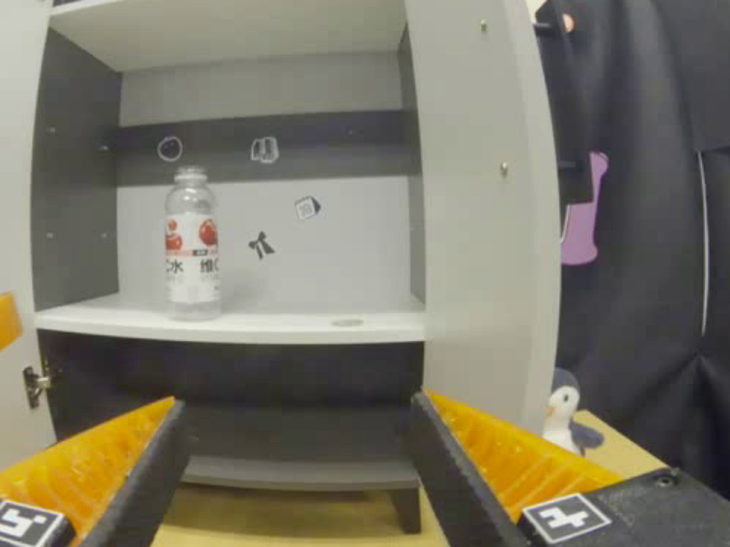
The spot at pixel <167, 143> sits 746 millimetres from the camera.
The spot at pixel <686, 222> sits 995 millimetres from the camera.
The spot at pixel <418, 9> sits 414 millimetres from the camera.
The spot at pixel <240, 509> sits 636 millimetres from the camera.
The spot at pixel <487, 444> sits 123 millimetres from the camera.
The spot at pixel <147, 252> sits 782 millimetres from the camera.
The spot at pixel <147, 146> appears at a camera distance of 743 millimetres.
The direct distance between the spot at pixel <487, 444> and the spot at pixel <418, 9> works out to 461 millimetres.
